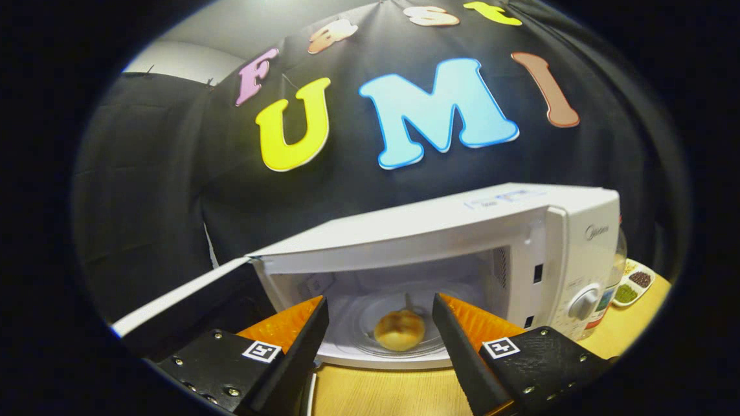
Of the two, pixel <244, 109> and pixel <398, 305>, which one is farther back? Of pixel <244, 109> and pixel <398, 305>, the one farther from the camera is pixel <244, 109>.
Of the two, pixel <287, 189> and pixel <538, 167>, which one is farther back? Of pixel <287, 189> and pixel <538, 167>, the one farther from the camera is pixel <287, 189>.
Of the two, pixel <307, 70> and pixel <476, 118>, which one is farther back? Of pixel <307, 70> and pixel <476, 118>, the one farther from the camera is pixel <307, 70>.
